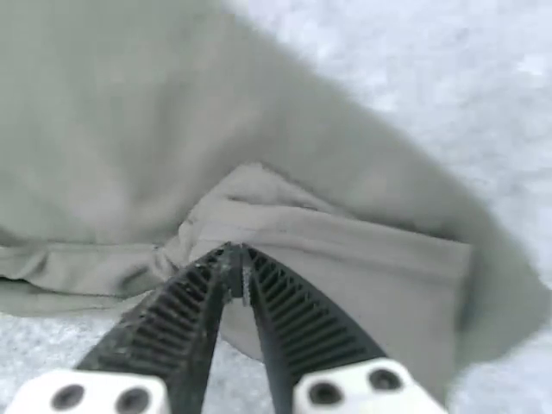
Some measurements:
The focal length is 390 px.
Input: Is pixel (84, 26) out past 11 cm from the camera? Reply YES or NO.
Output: YES.
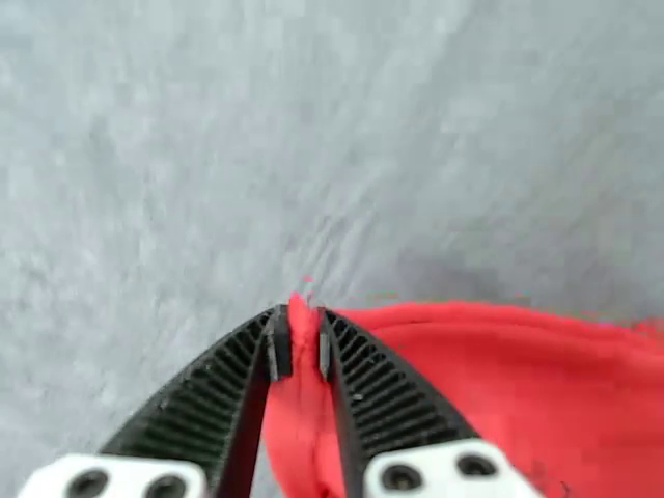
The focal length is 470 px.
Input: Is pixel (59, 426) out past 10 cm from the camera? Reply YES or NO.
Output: YES.
